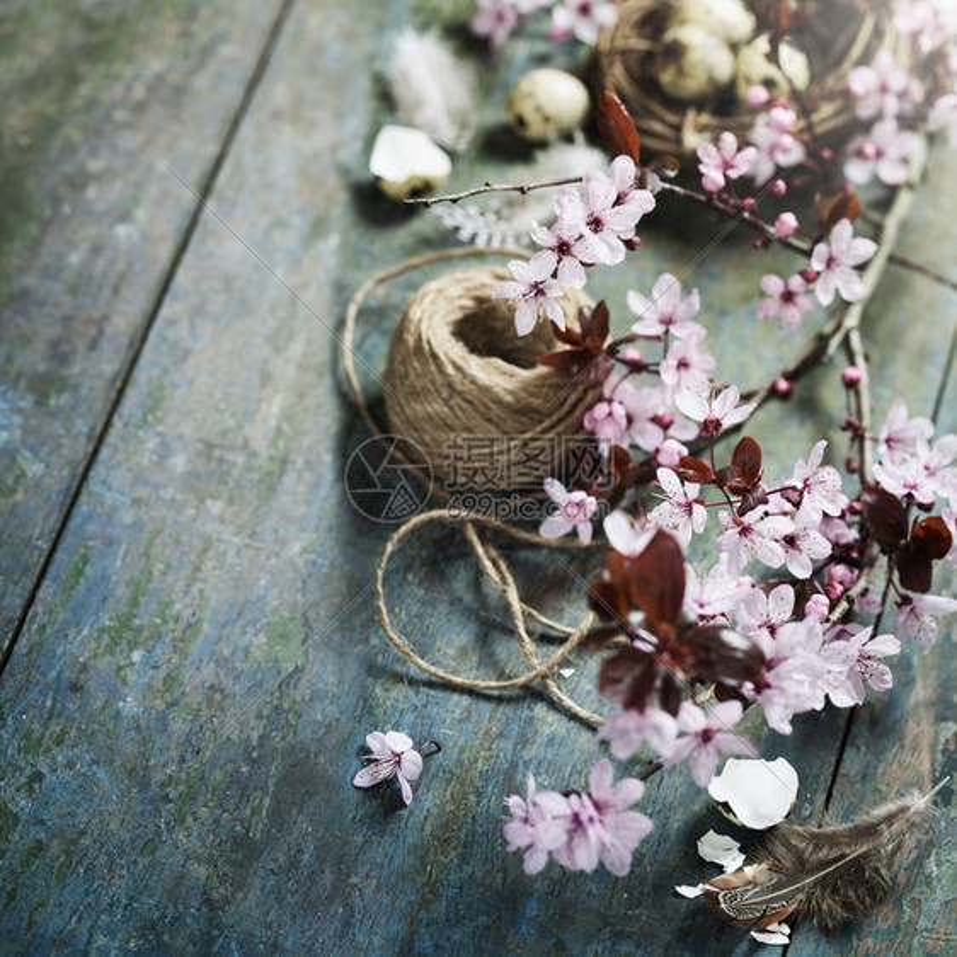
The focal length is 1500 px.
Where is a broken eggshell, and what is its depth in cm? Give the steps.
Pixel: (755, 790)
Endpoints: (709, 792), (796, 790)
Span in pixels = √((796 − 709)² + (792 − 790)²) = 87 px
Physical span ≈ 2.6 cm
Distance from the camera = focal length × physical span ÷ span in pixels = 1500 × 2.6 ÷ 87 = 44.8 cm
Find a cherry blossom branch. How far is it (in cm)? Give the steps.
Pixel: (663, 186)
Endpoints: (404, 200), (809, 244)
Span in pixels = √((809 − 404)² + (244 − 200)²) = 407 px
Physical span ≈ 13.1 cm
Distance from the camera = focal length × physical span ÷ span in pixels = 1500 × 13.1 ÷ 407 = 48.3 cm
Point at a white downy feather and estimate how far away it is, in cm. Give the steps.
Pixel: (433, 89)
Endpoints: (402, 31), (464, 147)
Span in pixels = √((464 − 402)² + (147 − 31)²) = 132 px
Physical span ≈ 5.0 cm
Distance from the camera = focal length × physical span ÷ span in pixels = 1500 × 5.0 ÷ 132 = 56.8 cm
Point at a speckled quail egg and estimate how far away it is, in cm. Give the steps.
Pixel: (547, 104)
Endpoints: (510, 120), (586, 91)
Span in pixels = √((586 − 510)² + (120 − 91)²) = 81 px
Physical span ≈ 3.0 cm
Distance from the camera = focal length × physical span ÷ span in pixels = 1500 × 3.0 ÷ 81 = 55.6 cm
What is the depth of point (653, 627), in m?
0.385
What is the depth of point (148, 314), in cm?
53.6
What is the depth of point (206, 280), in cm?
54.1
